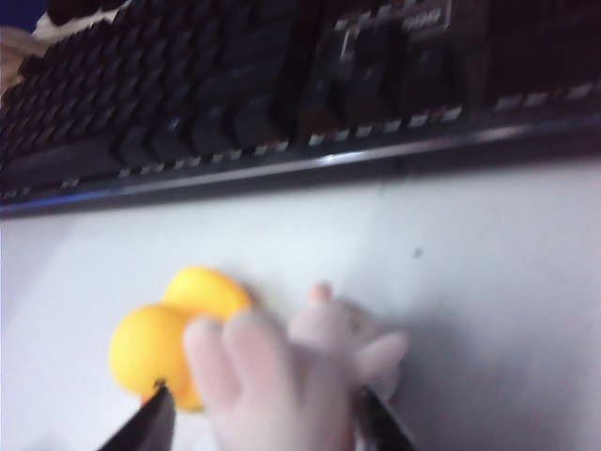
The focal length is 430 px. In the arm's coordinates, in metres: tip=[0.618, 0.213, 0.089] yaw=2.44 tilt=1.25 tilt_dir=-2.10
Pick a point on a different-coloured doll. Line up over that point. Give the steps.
Different-coloured doll: at (301, 371)
Where the gripper would land: (265, 390)
Error right in the picture: about 0.012 m
Error up in the picture: about 0.001 m
Picture right, in the arm's axes = (cos(yaw), sin(yaw)) = (cos(2.44), sin(2.44)) = (-0.764, 0.645)
Picture up, in the arm's axes = (-sin(yaw), cos(yaw)) = (-0.645, -0.764)
Move = error right * picture right + error up * picture up = 0.012 * (-0.764, 0.645) + 0.001 * (-0.645, -0.764) = (-0.010, 0.007) m
New position = tip + move = (0.618, 0.213) + (-0.010, 0.007) = (0.608, 0.220) m
Distance to move = sqrt((-0.010)^2 + 0.007^2) = 0.012 m
Lined up before the move (within 0.02 m)? 0.012 < 0.02, so yes
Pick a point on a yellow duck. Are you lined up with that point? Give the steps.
Yellow duck: at (155, 352)
Where the gripper would land: (265, 390)
Error right in the picture: about -0.043 m
Error up in the picture: about 0.017 m
Picture right, in the arm's axes = (cos(yaw), sin(yaw)) = (cos(2.44), sin(2.44)) = (-0.764, 0.645)
Picture up, in the arm's axes = (-sin(yaw), cos(yaw)) = (-0.645, -0.764)
Move = error right * picture right + error up * picture up = -0.043 * (-0.764, 0.645) + 0.017 * (-0.645, -0.764) = (0.022, -0.041) m
New position = tip + move = (0.618, 0.213) + (0.022, -0.041) = (0.640, 0.172) m
Distance to move = sqrt(0.022^2 + (-0.041)^2) = 0.047 m
Lined up (within 0.02 m)? 0.047 >= 0.02, so no
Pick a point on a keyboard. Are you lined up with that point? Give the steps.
Keyboard: at (235, 104)
Where the gripper would land: (265, 390)
Error right in the picture: about -0.025 m
Error up in the picture: about 0.115 m
Picture right, in the arm's axes = (cos(yaw), sin(yaw)) = (cos(2.44), sin(2.44)) = (-0.764, 0.645)
Picture up, in the arm's axes = (-sin(yaw), cos(yaw)) = (-0.645, -0.764)
Move = error right * picture right + error up * picture up = -0.025 * (-0.764, 0.645) + 0.115 * (-0.645, -0.764) = (-0.055, -0.104) m
New position = tip + move = (0.618, 0.213) + (-0.055, -0.104) = (0.563, 0.109) m
Distance to move = sqrt((-0.055)^2 + (-0.104)^2) = 0.118 m
Lined up (within 0.02 m)? 0.118 >= 0.02, so no
